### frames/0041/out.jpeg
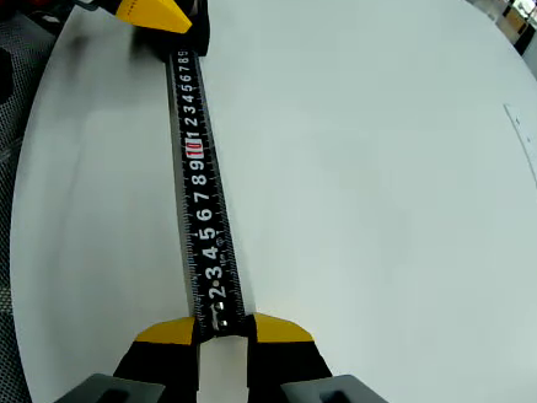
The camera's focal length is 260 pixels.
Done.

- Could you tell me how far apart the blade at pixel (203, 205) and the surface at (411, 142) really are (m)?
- The estimated distance from the surface at (411, 142) to the blade at pixel (203, 205) is 0.157 m.
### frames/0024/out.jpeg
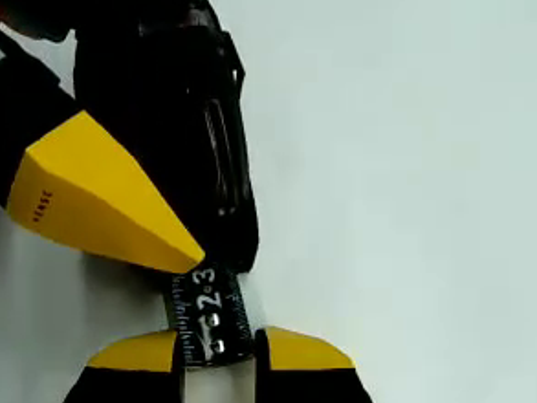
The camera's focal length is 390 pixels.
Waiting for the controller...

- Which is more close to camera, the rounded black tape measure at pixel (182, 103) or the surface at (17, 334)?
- Of the rounded black tape measure at pixel (182, 103) and the surface at (17, 334), the camera is closer to the rounded black tape measure at pixel (182, 103).
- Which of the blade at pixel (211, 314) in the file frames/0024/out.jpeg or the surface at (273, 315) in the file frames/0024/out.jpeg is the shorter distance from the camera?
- The blade at pixel (211, 314) in the file frames/0024/out.jpeg and the surface at (273, 315) in the file frames/0024/out.jpeg differ in depth, and the closer of them is the blade at pixel (211, 314) in the file frames/0024/out.jpeg.
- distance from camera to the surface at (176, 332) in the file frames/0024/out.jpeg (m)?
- The distance from the camera to the surface at (176, 332) in the file frames/0024/out.jpeg is 0.102 m.
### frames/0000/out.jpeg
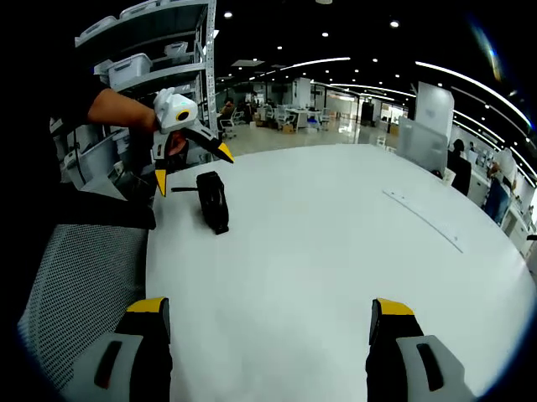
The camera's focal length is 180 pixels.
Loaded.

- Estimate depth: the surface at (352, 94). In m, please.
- The depth of the surface at (352, 94) is 4.399 m.
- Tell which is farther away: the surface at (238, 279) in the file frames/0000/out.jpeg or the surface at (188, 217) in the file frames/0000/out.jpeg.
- Looking at the surface at (238, 279) in the file frames/0000/out.jpeg and the surface at (188, 217) in the file frames/0000/out.jpeg, the one further back is the surface at (188, 217) in the file frames/0000/out.jpeg.
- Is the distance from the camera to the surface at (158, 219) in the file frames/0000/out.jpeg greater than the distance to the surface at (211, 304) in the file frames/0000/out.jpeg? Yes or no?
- Yes
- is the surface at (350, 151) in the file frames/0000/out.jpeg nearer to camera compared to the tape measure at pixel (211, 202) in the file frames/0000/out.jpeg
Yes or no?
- No
